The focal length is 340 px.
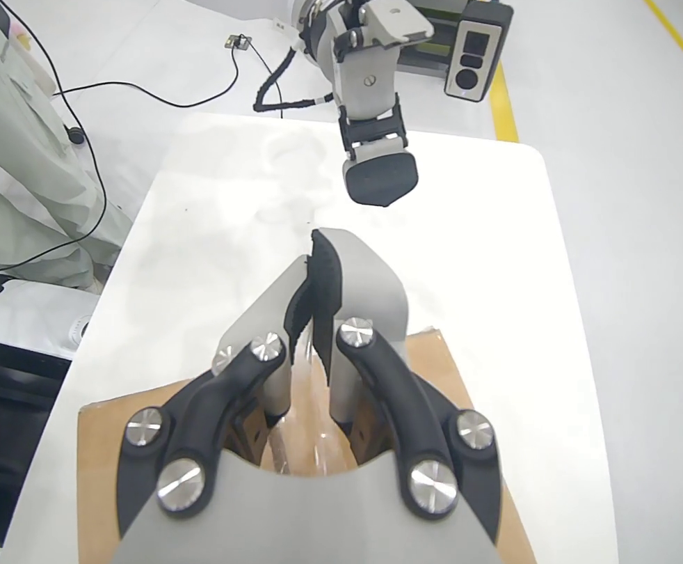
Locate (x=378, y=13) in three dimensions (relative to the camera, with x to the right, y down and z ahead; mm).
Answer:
(18, -134, 152)

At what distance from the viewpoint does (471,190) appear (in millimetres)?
477

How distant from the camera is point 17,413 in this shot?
0.572m

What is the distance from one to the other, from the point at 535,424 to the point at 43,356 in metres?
0.807

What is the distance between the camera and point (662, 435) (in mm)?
948

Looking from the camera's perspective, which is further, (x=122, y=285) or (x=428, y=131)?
(x=428, y=131)

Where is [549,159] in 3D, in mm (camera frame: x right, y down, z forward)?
(846, -496, 1323)

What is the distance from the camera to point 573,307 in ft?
1.365

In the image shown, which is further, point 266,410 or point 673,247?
point 673,247

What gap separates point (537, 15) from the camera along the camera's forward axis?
1758 mm

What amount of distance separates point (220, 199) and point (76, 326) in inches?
17.16

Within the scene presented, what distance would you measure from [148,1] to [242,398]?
2440 mm

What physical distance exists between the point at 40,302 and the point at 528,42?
7.596 ft

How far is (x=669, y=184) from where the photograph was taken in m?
1.323

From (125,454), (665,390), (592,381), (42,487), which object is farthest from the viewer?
(665,390)

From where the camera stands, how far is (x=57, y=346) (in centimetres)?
59.4

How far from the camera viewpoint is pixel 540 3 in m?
1.817

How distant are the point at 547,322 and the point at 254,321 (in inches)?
16.38

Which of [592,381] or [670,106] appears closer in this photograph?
[592,381]

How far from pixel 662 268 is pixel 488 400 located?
4.190 ft

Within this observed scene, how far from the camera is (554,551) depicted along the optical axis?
0.320m

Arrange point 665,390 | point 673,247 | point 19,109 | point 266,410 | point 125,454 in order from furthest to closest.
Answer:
point 673,247 → point 665,390 → point 19,109 → point 266,410 → point 125,454

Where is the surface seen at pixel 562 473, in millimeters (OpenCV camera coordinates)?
(225, 196, 347)
